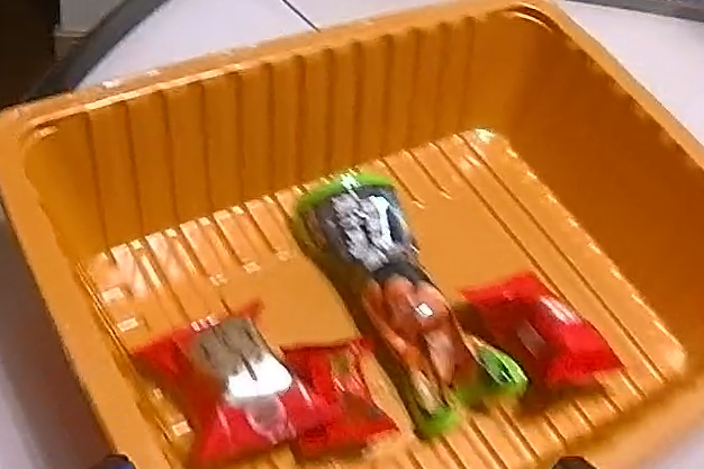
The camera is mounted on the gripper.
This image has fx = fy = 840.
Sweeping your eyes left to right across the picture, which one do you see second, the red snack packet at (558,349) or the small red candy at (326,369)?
the red snack packet
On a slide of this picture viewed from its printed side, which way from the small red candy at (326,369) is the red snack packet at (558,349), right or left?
right
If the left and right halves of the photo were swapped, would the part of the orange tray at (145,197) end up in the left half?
no
